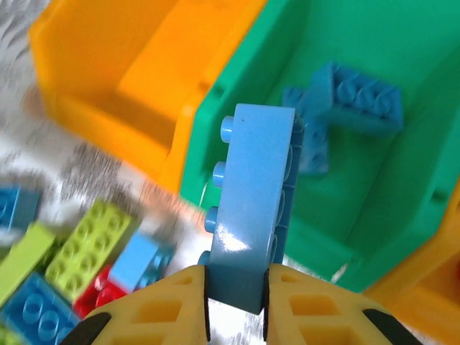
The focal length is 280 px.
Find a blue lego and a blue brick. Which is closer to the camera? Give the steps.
Blue lego: pixel (248, 224), depth ~ 8.4 cm
Blue brick: pixel (141, 265), depth ~ 17.3 cm
Depths: 8.4 < 17.3
Answer: blue lego
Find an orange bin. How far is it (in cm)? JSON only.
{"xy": [128, 70], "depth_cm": 24.4}
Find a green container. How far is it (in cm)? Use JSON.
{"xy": [361, 217], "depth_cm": 18.4}
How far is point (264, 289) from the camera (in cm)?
8.1
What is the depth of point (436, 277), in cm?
18.0
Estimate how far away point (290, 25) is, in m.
0.181
